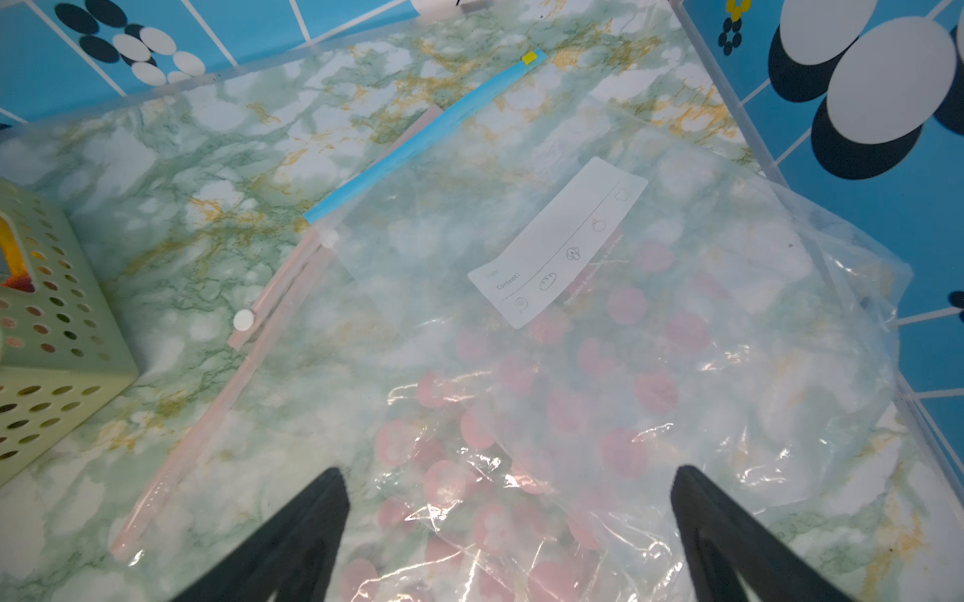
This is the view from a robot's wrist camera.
Is the white label more than 4 inches wide, edge to edge? Write 1 for yes and 0 for no. 0
The blue zipper strip at <418, 140> from the white slider at <243, 320>, distance in inches? Round it. Tell me briefly. Looks like 8 inches.
Which one is deeper in the image, the pink zipper strip at <210, 418> or the yellow slider at <529, 56>? Tell me briefly. The yellow slider, I'd say.
